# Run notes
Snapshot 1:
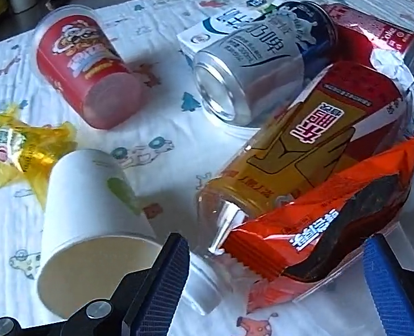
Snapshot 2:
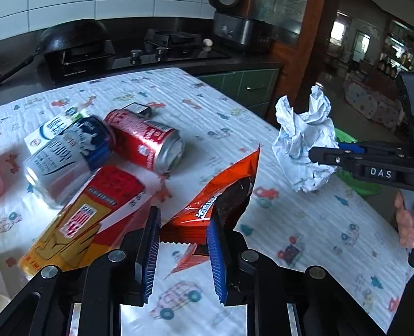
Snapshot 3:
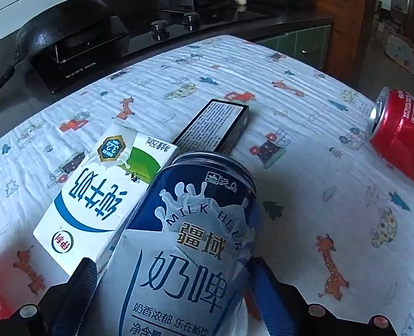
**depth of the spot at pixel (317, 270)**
15.9 cm

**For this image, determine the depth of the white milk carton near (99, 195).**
14.9 cm

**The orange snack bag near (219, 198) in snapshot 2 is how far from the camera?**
12.1 cm

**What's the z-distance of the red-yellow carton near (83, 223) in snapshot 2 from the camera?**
16.2 cm

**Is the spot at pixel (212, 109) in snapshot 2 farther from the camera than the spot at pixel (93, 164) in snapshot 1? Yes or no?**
yes

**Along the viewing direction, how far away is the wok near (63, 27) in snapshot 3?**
45.4 cm

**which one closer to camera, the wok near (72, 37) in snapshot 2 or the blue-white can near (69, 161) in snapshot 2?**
the blue-white can

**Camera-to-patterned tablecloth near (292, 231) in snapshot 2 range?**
27.5 cm

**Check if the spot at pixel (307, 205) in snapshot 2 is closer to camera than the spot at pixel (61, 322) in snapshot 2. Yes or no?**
no

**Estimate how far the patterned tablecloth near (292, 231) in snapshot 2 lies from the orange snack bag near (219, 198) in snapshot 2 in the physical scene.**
19.9 cm

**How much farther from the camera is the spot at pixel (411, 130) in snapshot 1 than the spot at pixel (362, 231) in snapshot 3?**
3.5 cm

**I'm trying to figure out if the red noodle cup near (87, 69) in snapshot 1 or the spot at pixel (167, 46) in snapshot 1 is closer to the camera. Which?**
the red noodle cup near (87, 69) in snapshot 1

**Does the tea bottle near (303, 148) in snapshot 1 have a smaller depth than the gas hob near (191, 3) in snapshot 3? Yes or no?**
yes

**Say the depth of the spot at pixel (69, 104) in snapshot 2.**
40.2 cm

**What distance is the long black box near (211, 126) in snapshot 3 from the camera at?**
23.5 cm

